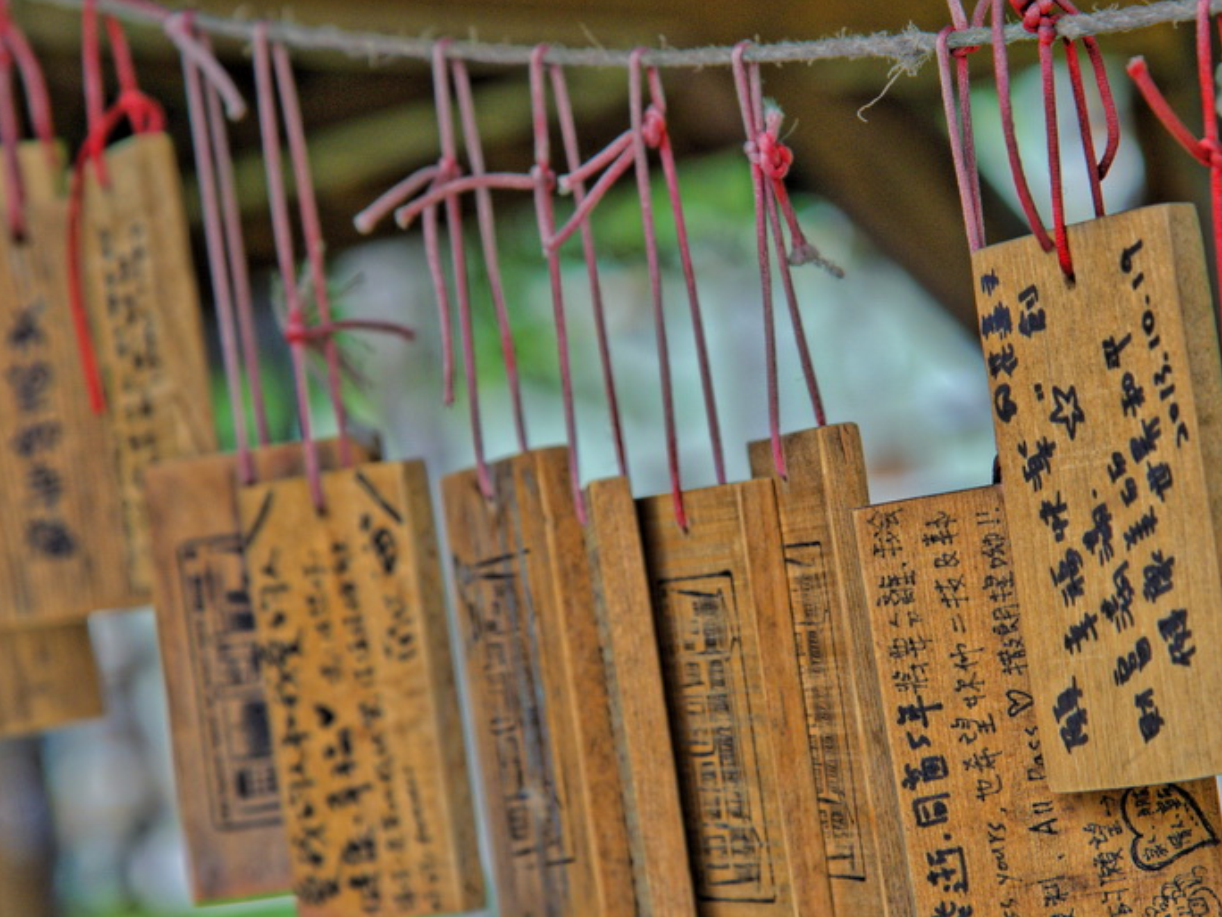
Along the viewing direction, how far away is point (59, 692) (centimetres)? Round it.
57 centimetres

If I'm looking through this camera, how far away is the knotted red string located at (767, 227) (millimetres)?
522 millimetres

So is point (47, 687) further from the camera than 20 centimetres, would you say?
yes

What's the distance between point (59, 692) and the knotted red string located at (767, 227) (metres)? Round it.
0.20 metres

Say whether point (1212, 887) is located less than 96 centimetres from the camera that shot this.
yes

